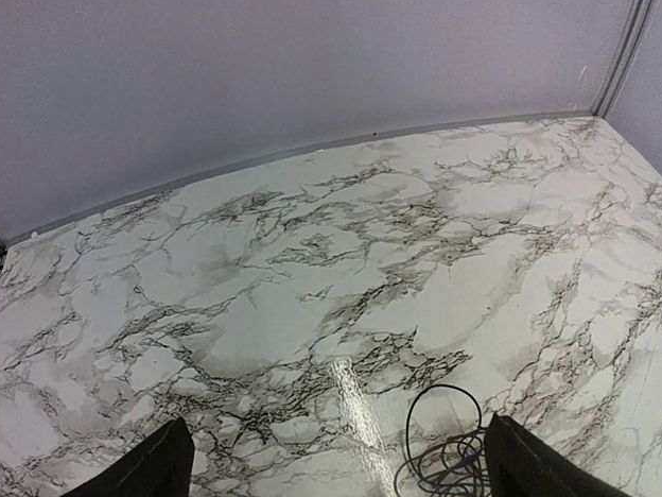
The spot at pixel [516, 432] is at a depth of 7.5 centimetres.
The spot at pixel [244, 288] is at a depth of 34.6 centimetres.
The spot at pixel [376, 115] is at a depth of 49.2 centimetres.
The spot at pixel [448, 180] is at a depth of 43.5 centimetres.
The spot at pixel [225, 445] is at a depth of 25.4 centimetres.
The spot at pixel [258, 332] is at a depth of 31.7 centimetres.
